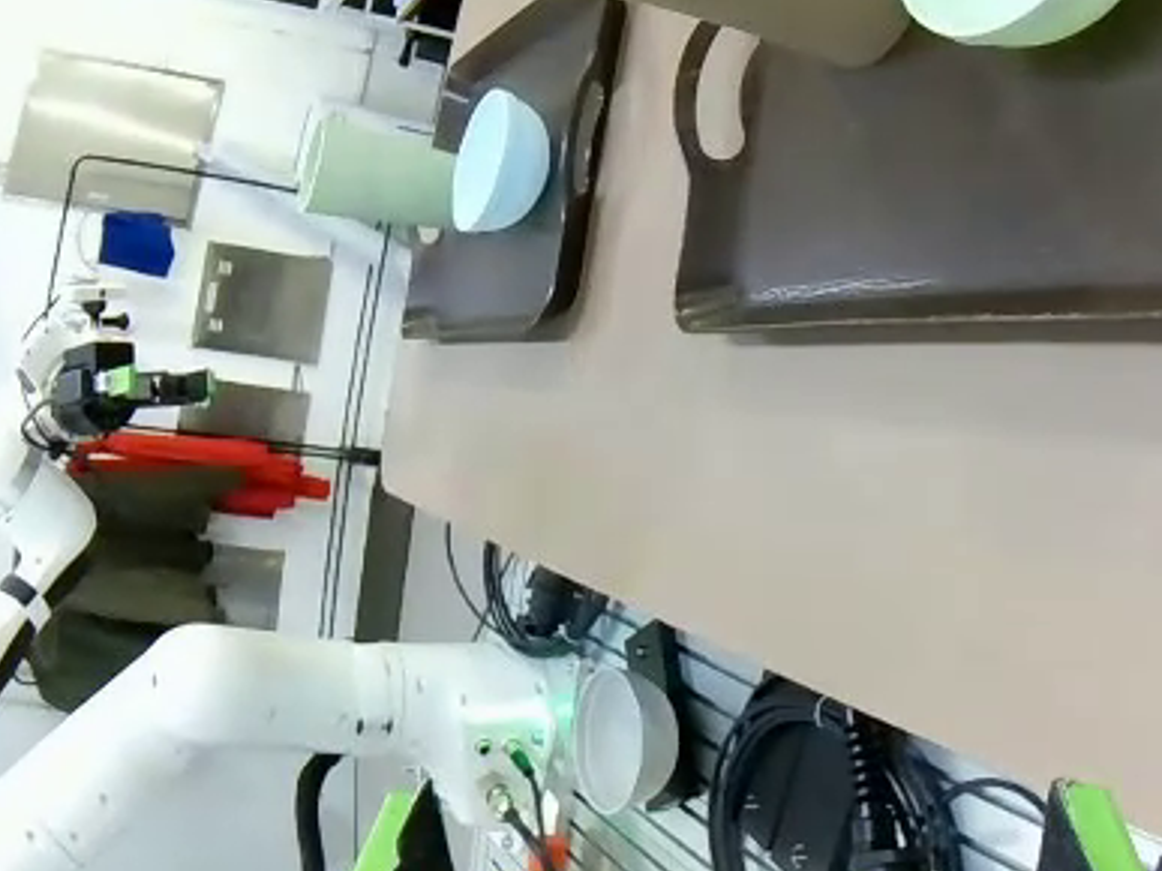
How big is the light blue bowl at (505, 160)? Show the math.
True size ≈ 10.2 cm
Edge pixels: (489, 230), (516, 97)
Size in the image = sqrt((516 - 489)^2 + (230 - 97)^2) = 136 px
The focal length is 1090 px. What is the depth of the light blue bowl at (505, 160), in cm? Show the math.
Distance from the camera = focal length * true size / size in the image = 1090 * 10.2 / 136 = 81.8 cm
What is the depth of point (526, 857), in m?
0.990
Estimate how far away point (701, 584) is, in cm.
58.2
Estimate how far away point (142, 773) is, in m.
0.856
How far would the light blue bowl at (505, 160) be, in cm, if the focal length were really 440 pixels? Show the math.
Distance from the camera = focal length * true size / size in the image = 440 * 10.2 / 136 = 33.0 cm
